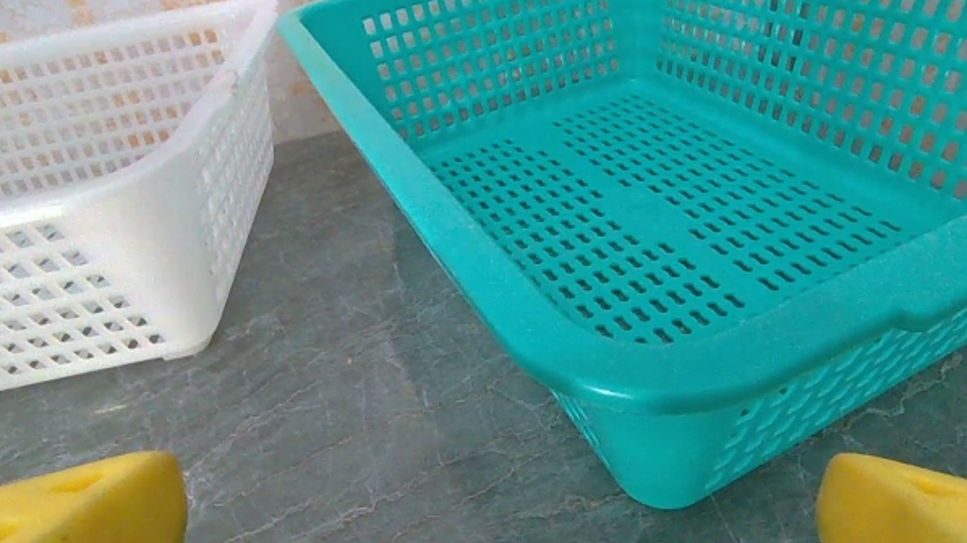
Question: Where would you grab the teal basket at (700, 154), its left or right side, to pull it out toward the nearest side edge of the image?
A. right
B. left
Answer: A

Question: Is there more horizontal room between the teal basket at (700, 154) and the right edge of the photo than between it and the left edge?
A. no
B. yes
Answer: A

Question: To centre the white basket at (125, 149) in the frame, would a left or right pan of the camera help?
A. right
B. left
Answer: B

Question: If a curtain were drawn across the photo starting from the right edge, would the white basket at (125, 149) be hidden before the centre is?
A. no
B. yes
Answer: A

